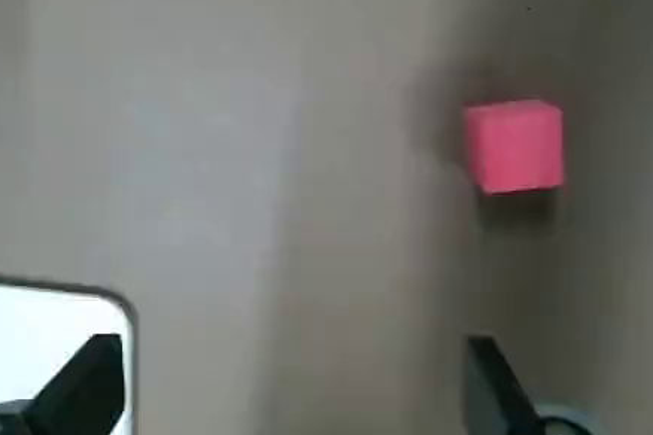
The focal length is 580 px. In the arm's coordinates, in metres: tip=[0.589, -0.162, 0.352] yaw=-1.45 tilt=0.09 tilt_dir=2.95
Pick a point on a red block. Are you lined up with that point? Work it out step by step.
Red block: pixel (515, 137)
Where the gripper would land: (336, 130)
Gap right in the image ≈ 0.138 m
Gap up in the image ≈ 0.004 m
Image right, in the arm's axes = (cos(yaw), sin(yaw)) = (cos(-1.45), sin(-1.45)) = (0.121, -0.993)
Image up, in the arm's axes = (-sin(yaw), cos(yaw)) = (0.993, 0.121)
Move = gap right × image right + gap up × image up = 0.138 × (0.121, -0.993) + 0.004 × (0.993, 0.121) = (0.021, -0.137) m
New position = tip + move = (0.589, -0.162) + (0.021, -0.137) = (0.610, -0.299) m
Distance to move = √(0.021² + (-0.137)²) = 0.139 m
Lined up (within 0.02 m)? 0.139 ≥ 0.02, so no
